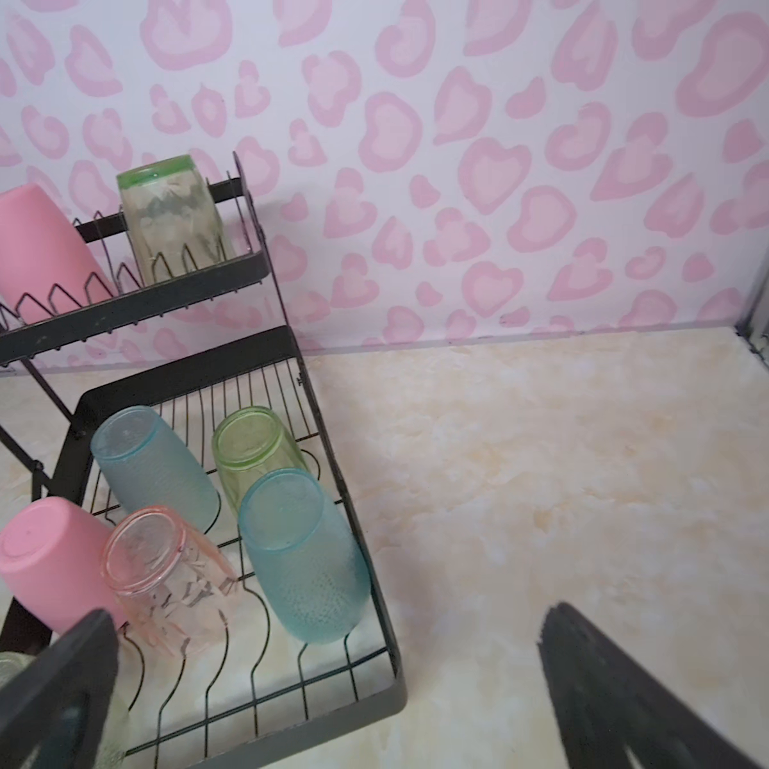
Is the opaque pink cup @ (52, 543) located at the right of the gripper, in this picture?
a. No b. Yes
a.
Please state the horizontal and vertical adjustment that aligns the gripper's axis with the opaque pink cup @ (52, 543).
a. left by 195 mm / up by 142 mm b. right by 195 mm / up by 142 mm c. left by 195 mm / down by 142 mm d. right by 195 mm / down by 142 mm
c.
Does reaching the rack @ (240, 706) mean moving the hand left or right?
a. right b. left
b.
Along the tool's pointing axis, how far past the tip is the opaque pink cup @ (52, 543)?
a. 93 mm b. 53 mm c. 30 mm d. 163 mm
d.
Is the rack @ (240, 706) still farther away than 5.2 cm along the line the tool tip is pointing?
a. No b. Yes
b.
